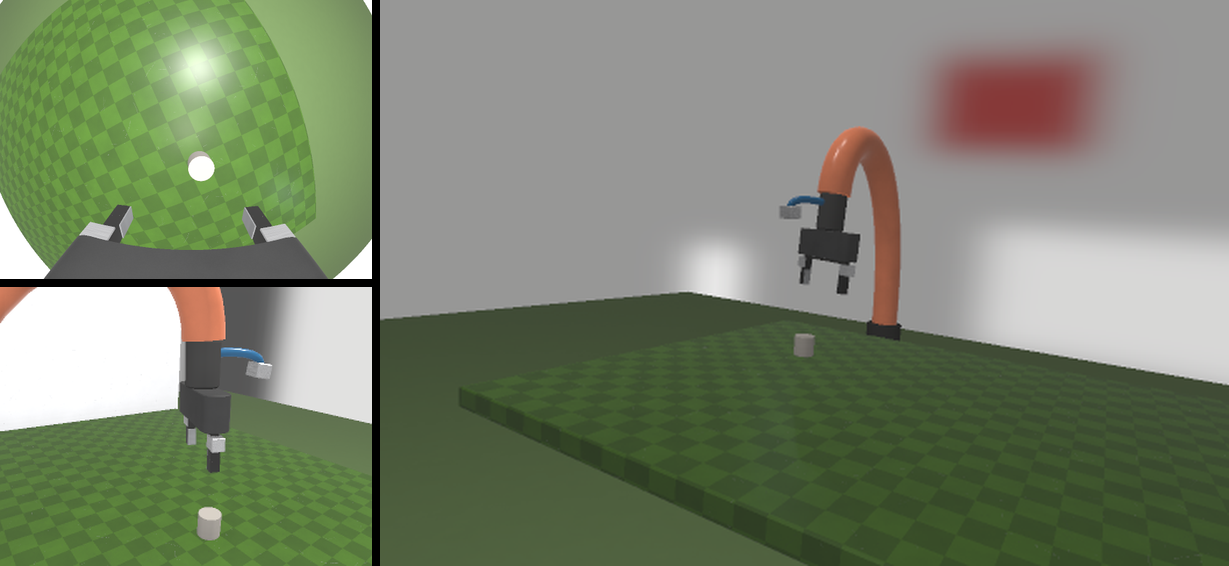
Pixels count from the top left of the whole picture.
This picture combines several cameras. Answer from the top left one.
What's the range from the camera to the cylinder at <200, 166> (meters)? No need to be exact. Digits only.
0.23
I want to know how far pixel <283, 106> is from the camera. (in meters) No need to be exact. Digits only.
0.26
Work out how far pixel <173, 35> is from pixel <283, 106>. (in meters) No need to be exact. Digits only.
0.24
i need the depth for pixel <173, 35>
(in meters) No need to be exact. Digits only.
0.24
Measure pixel <84, 97> to the cylinder at <200, 166>, straight line. (in meters) No need to be exact. Digits only.
0.25
From where this photo was taken, how far away is pixel <295, 135> (meters)? No need to be exact. Digits only.
0.27
Between pixel <162, 138> and pixel <349, 134>, what's closest to the camera?
pixel <162, 138>
For this image, determine the depth of pixel <84, 97>. (in meters) No need to be exact. Digits only.
0.25
